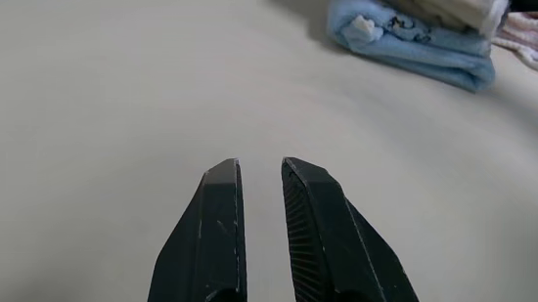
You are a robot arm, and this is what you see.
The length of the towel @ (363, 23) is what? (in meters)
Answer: 0.150 m
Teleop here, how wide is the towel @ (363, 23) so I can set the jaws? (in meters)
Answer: 0.042 m
